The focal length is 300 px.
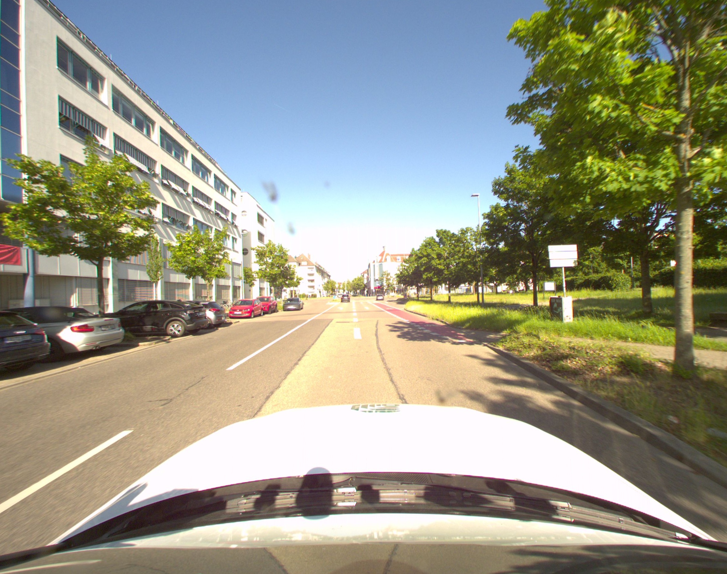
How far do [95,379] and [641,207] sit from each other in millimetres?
11499

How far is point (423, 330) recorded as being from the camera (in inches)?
476

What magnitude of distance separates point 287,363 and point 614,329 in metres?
8.81

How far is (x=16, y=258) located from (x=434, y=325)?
71.4ft

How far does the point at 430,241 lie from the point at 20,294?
3440 cm

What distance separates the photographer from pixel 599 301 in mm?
20843

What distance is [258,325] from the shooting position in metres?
16.6

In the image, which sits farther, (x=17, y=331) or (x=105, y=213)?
(x=105, y=213)

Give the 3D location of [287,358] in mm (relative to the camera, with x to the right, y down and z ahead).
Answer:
(-1855, 1738, 7308)

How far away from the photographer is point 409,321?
16.1 meters

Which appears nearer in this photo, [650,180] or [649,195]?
[650,180]

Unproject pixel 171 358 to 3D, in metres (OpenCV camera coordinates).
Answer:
(-4.99, 1.84, 7.83)

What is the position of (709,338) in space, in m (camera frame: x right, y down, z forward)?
(7.82, 1.15, 6.47)

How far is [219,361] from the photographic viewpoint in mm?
7211

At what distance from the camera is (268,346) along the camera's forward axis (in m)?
9.02

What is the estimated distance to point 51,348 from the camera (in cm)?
721

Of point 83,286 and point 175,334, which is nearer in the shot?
point 175,334

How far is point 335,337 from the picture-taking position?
34.5 ft

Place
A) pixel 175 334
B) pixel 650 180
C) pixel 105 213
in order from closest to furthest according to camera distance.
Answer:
pixel 650 180
pixel 105 213
pixel 175 334

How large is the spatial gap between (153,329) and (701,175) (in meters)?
15.8

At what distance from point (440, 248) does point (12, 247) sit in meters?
33.9

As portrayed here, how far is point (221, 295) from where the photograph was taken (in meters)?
40.8

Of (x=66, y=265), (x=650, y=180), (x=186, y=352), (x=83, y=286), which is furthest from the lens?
(x=83, y=286)
